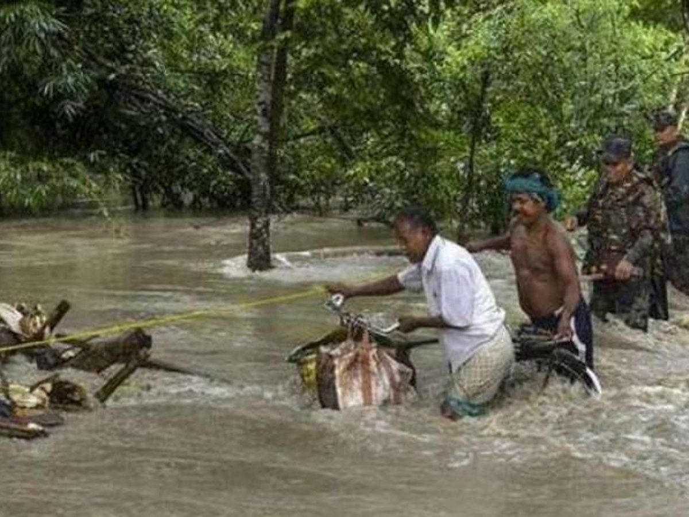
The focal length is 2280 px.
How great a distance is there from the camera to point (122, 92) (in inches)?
1257

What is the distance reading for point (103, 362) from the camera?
12.8 m

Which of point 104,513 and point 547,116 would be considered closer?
point 104,513

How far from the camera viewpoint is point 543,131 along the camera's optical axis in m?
26.9

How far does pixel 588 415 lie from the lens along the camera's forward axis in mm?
11532

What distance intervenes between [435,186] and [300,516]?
1904cm

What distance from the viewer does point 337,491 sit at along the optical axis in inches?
375

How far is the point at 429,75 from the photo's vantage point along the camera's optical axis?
2719 cm

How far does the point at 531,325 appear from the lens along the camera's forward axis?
12254 millimetres

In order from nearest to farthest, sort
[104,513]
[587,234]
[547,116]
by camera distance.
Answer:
[104,513], [587,234], [547,116]

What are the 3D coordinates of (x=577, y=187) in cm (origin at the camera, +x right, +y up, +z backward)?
(259, 79, -2536)

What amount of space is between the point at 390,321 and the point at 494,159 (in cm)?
971

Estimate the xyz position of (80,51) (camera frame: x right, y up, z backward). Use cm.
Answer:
(-344, 269, -2981)

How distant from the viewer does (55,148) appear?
31.8 metres

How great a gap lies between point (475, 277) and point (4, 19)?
16.0 m

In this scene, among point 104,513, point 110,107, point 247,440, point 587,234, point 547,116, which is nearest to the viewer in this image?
point 104,513

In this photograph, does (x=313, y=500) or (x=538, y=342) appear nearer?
(x=313, y=500)

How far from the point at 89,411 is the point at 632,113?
16.0 metres

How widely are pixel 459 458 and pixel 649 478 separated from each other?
0.98 m

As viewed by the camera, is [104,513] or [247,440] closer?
[104,513]

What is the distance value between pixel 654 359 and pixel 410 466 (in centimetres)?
505

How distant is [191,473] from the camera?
390 inches

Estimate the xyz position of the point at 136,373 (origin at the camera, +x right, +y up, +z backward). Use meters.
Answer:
(-1.20, -0.66, -13.18)
